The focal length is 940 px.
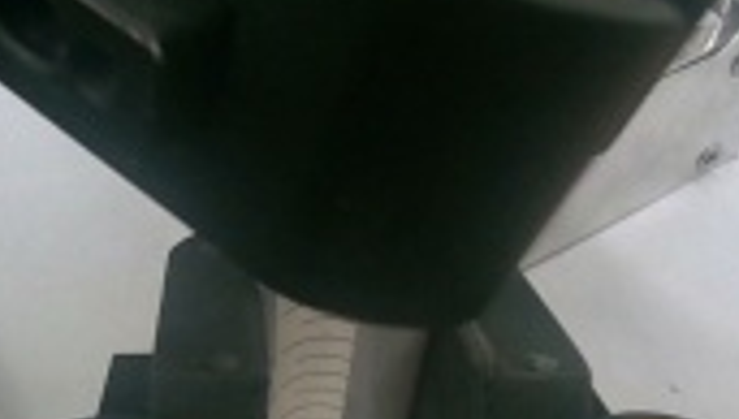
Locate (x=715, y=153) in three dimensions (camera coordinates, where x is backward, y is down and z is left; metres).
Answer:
(-0.267, -0.014, -0.092)

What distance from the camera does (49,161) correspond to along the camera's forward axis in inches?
10.99

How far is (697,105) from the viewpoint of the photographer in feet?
0.807

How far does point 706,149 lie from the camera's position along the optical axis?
26.2 centimetres

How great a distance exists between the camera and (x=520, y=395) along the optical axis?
79 millimetres

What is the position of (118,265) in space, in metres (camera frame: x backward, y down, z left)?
(-0.247, 0.015, 0.068)

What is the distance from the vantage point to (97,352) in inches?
8.88

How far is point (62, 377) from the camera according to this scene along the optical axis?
0.720ft

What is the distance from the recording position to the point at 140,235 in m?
0.256

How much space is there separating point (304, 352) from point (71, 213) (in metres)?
0.193

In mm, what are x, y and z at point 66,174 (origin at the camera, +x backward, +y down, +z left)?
(-275, -10, 90)

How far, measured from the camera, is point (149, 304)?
0.238 meters

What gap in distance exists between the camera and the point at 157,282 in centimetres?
24.3
